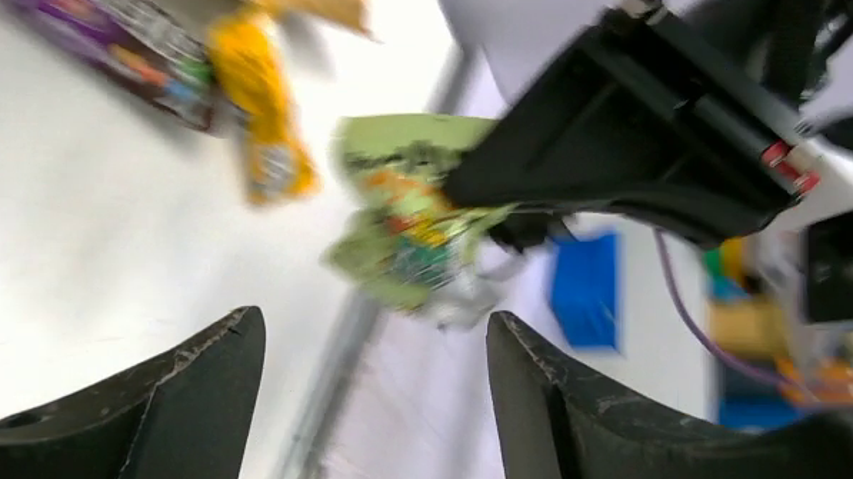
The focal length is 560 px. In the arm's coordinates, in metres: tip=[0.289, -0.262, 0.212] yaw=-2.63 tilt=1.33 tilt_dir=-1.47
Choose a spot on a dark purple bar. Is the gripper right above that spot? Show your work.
Dark purple bar: at (106, 17)
Going straight down, the gripper lands at: (14, 341)
Error right in the picture: about 0.008 m
Error up in the picture: about 0.158 m
Picture right, in the arm's axes = (cos(yaw), sin(yaw)) = (cos(-2.63), sin(-2.63)) = (-0.872, -0.490)
Picture up, in the arm's axes = (-sin(yaw), cos(yaw)) = (0.490, -0.872)
Move = error right * picture right + error up * picture up = 0.008 * (-0.872, -0.490) + 0.158 * (0.490, -0.872) = (0.070, -0.142) m
New position = tip + move = (0.289, -0.262) + (0.070, -0.142) = (0.359, -0.404) m
Distance to move = sqrt(0.070^2 + (-0.142)^2) = 0.158 m
Lined up (within 0.02 m)? 0.158 >= 0.02, so no
